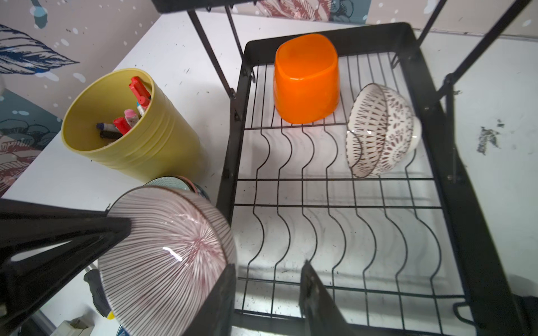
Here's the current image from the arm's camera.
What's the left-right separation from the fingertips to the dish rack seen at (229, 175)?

Around 5.3 centimeters to the left.

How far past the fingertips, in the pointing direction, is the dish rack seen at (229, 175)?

Looks like 17.6 centimeters.

